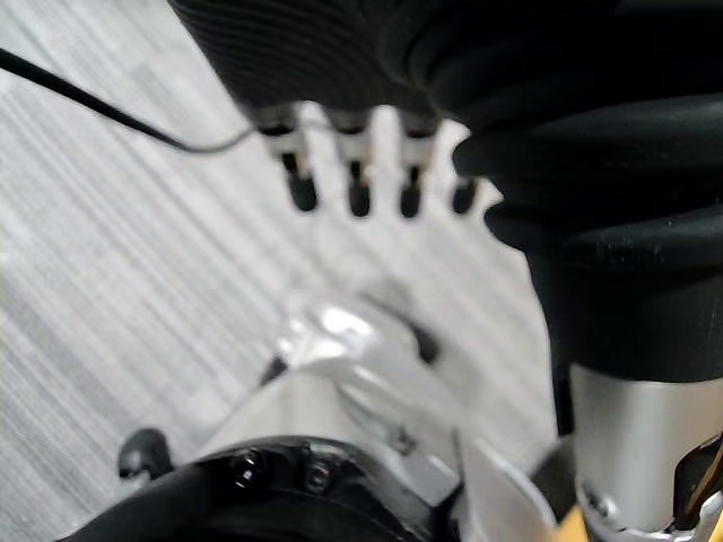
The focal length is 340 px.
I'd like the distance from the camera to the spot at (255, 305). I need it in centimeters.
approximately 54.6 centimeters
How distant is the spot at (250, 95) from the spot at (203, 88) (centimeters)?
approximately 58.4 centimeters
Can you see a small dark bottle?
no
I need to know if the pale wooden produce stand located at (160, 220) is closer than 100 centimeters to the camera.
not found
How much distance separates the camera from the grey striped floor located at (103, 250) (centimeters)?
approximately 52.6 centimeters
